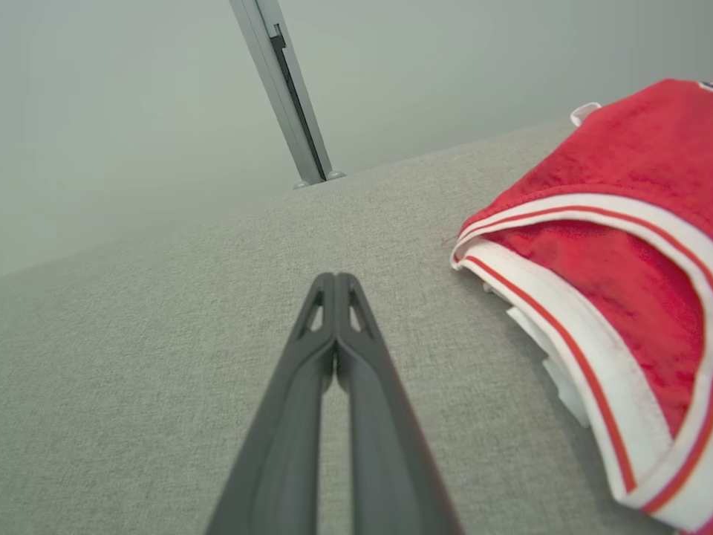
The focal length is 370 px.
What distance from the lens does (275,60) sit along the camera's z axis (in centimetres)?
58.0

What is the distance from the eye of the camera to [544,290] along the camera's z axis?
0.166m

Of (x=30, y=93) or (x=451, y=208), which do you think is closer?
(x=451, y=208)

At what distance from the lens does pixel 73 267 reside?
16.29 inches

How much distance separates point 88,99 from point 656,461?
2.679ft

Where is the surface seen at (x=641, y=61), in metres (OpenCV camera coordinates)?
(0.450, -0.326, 0.576)

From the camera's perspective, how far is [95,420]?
21.2 cm

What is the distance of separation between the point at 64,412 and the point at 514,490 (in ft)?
0.864

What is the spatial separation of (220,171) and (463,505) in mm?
676

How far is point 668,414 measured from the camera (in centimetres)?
11.6

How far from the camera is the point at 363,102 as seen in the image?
0.623m

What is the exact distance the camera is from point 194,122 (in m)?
0.627

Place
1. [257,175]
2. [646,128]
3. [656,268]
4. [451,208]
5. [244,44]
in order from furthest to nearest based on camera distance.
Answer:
[257,175]
[244,44]
[451,208]
[646,128]
[656,268]

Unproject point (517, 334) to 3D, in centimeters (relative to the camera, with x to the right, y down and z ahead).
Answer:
(8.1, 3.3, 18.8)

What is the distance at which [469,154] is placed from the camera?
0.369m

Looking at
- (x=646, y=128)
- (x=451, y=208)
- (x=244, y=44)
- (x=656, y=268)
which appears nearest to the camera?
(x=656, y=268)

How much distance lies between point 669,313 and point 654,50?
667mm

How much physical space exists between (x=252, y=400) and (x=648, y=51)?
2.477 feet

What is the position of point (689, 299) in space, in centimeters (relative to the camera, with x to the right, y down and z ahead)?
(11.8, 1.1, 13.2)

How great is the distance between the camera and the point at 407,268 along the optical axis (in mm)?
243

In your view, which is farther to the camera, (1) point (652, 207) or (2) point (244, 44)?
(2) point (244, 44)

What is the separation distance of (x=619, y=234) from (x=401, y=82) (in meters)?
0.539
